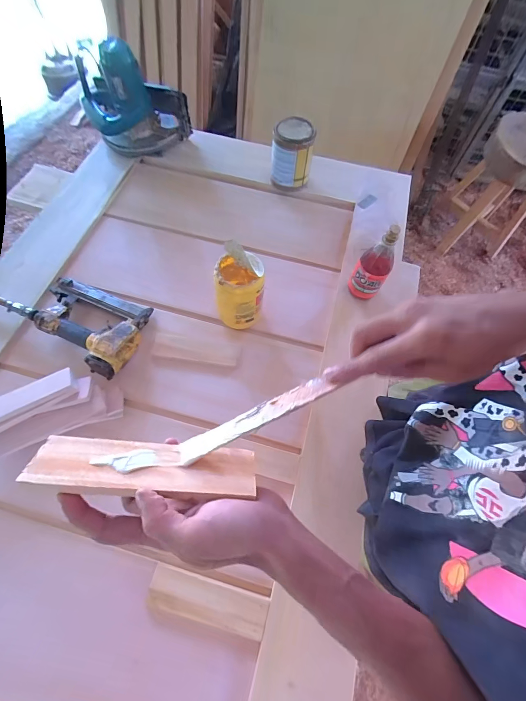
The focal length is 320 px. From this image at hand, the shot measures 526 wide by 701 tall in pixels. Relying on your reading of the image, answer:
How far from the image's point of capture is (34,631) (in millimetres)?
461

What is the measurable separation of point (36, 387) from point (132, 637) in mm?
419

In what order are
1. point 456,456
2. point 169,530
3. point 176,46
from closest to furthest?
1. point 169,530
2. point 456,456
3. point 176,46

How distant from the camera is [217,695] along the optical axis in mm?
446

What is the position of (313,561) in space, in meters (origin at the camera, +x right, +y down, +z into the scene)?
(0.039, 0.164, 0.247)

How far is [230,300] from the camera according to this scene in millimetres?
588

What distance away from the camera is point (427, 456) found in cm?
38.1

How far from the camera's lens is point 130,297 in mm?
712

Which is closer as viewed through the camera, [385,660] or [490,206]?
[385,660]

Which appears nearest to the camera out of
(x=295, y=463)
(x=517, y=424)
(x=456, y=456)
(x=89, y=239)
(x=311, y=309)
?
(x=517, y=424)

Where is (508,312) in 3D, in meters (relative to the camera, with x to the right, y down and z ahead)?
(0.203, -0.031, 0.263)

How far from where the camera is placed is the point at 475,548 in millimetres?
297

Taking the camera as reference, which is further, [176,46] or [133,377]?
[176,46]

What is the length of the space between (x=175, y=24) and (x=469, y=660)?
2390 mm

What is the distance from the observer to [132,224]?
0.815m

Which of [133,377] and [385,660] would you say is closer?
[385,660]

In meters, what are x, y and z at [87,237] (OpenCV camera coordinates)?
(-0.437, -0.282, 0.795)

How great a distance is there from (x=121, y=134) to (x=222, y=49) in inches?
71.46

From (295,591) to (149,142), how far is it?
105.9cm

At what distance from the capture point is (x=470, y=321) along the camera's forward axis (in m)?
0.256

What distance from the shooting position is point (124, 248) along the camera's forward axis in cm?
77.7

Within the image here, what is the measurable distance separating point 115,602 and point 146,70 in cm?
253.6

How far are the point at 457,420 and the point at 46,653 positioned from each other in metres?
0.638
